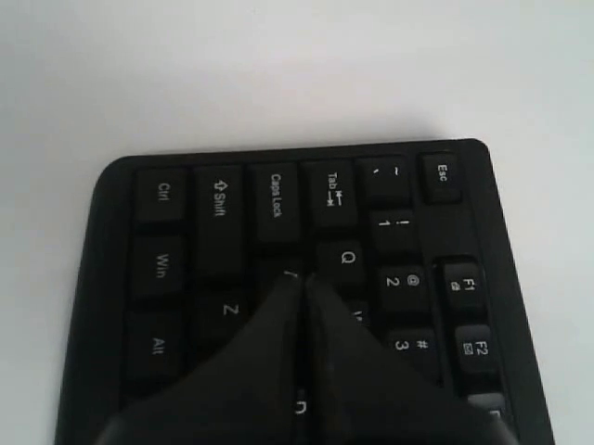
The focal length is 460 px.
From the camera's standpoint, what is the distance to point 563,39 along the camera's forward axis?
192 mm

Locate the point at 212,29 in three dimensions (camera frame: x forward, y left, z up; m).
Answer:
(0.187, 0.034, 0.071)

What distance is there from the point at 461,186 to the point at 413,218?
0.83 inches

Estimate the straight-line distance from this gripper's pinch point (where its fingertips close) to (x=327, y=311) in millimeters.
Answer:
29

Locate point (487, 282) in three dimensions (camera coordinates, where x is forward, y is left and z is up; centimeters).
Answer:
(14.7, -6.1, -2.5)

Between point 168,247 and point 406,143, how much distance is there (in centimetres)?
8.9

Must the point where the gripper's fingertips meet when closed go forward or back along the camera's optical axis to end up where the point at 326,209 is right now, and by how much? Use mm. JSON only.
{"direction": "forward", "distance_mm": 31}

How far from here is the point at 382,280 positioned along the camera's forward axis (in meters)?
0.144

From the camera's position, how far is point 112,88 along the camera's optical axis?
0.582 ft

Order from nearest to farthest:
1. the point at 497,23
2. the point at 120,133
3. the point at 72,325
the point at 72,325 < the point at 120,133 < the point at 497,23

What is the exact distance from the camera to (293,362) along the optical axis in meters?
0.079

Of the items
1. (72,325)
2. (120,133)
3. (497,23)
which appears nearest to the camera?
(72,325)

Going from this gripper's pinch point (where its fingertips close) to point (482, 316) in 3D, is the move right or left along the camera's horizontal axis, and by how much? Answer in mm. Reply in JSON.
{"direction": "right", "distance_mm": 56}

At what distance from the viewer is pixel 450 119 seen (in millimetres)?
179

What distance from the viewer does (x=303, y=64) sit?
7.25 inches

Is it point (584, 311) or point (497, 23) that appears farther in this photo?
point (497, 23)

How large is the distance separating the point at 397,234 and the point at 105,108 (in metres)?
0.118

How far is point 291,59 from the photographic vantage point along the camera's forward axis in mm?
185

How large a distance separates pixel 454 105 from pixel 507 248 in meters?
0.062

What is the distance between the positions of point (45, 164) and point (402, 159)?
128 millimetres

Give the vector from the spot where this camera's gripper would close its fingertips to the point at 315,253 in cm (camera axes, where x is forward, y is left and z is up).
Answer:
(2.8, -0.4, 1.8)

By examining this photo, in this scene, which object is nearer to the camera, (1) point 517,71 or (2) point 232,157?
(2) point 232,157

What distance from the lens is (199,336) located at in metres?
0.138

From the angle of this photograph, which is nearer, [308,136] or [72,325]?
[72,325]

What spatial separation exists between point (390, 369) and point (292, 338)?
21mm

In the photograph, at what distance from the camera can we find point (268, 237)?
0.148m

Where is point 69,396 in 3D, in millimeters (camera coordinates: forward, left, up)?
(135, 67, -56)
